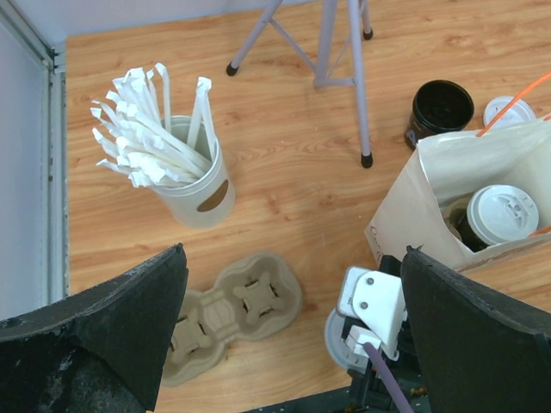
Operator: Kindly provide the distance between the brown cup tray located at 227,314 and the open black cup located at 441,107. (Unit: millimeters) Roughly is fine.
Robot: 445 mm.
Operator: Kindly provide the distance between the spot at 63,280 and the spot at 547,219. (Unit: millimeters) Roughly is fine.
Robot: 698 mm.
Operator: Kindly provide the distance between the spot at 370,94 and the spot at 370,247. (Unit: millimeters) Roughly is fine.
Robot: 290 mm.
Operator: Kindly provide the distance between the spot at 96,319 and the spot at 289,137. (Unit: millimeters) Roughly is fine.
Robot: 584 mm.
Operator: Depth reading at the brown cup tray located at 227,314 (millimeters)? Roughly is fine.
Robot: 473 mm.
Operator: which of the open black cup located at 441,107 and the spot at 370,94 does the camera see from farther away
Robot: The spot at 370,94.
Operator: How far does the spot at 179,204 lie from the point of view of this shot (millimeters)? Roughly is fine.
Robot: 494 mm.
